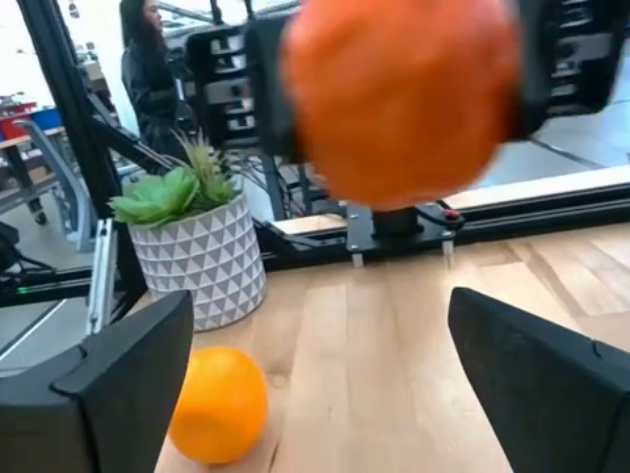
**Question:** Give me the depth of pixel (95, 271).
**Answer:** 51.8 cm.

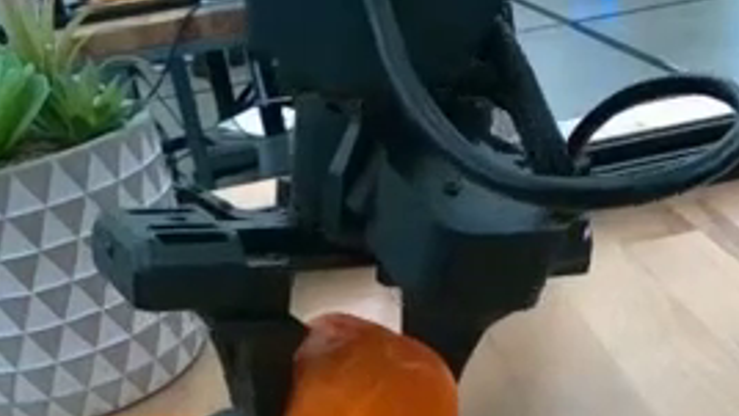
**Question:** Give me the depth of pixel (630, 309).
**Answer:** 43.2 cm.

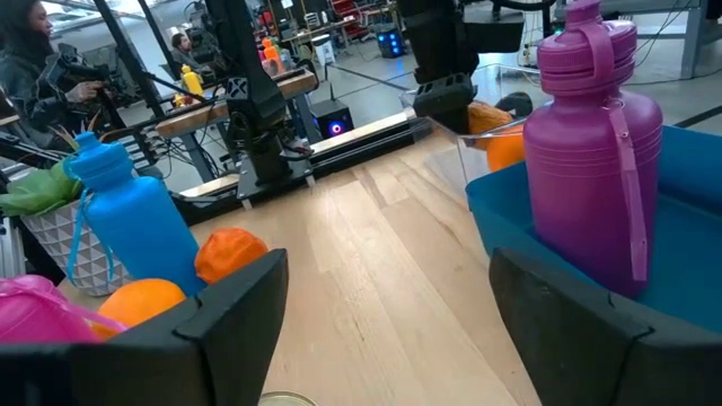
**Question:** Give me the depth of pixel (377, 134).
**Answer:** 65.2 cm.

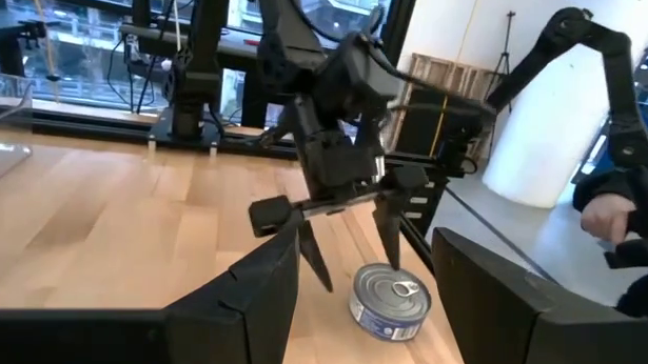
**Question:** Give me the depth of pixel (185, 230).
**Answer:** 46.0 cm.

